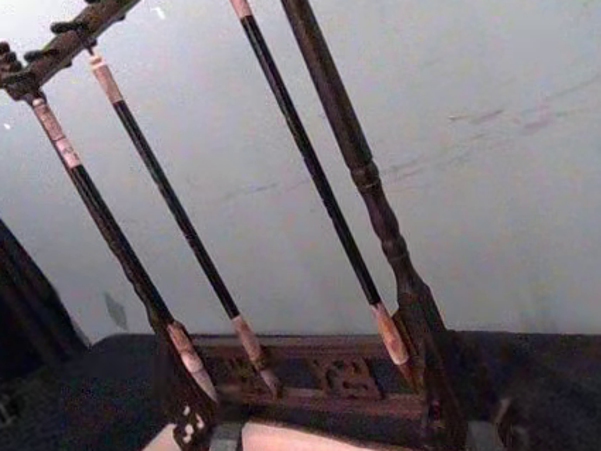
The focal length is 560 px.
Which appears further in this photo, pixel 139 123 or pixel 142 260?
pixel 142 260

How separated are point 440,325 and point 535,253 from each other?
0.504 ft

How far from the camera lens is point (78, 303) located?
1040mm

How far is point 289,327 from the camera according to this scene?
25.66 inches

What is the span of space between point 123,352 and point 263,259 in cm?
38.5

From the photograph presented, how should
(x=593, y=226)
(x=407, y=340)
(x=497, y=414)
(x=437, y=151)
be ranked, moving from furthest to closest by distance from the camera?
(x=437, y=151)
(x=593, y=226)
(x=497, y=414)
(x=407, y=340)

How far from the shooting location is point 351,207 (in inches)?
19.73

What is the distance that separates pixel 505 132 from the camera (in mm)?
379

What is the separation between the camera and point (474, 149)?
1.312ft

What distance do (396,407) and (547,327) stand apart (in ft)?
0.568

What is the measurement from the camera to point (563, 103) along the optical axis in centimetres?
34.7

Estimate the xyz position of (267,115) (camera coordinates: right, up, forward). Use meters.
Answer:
(-0.028, 0.098, 0.508)

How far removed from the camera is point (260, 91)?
1.635 ft

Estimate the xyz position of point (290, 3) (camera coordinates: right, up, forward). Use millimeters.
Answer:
(-4, 96, 249)

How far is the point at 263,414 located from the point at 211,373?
0.084m

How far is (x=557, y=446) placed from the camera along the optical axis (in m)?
0.318

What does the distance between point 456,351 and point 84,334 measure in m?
0.958

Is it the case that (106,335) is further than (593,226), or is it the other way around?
(106,335)

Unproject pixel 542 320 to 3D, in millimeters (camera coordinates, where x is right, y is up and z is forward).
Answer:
(194, -76, 432)

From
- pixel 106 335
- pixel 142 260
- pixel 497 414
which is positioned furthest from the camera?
pixel 106 335

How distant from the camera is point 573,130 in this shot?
35.1 cm

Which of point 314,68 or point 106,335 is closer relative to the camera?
point 314,68

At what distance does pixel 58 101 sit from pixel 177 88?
236mm
